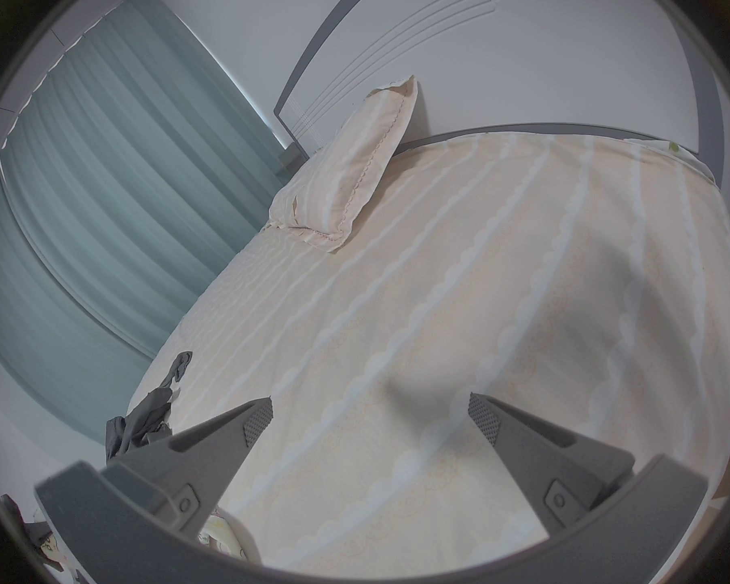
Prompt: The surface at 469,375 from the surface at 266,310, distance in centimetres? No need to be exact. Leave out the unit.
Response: 34

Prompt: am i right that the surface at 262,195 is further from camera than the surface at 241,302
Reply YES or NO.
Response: YES

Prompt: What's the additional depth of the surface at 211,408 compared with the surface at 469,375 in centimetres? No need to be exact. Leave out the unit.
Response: 13

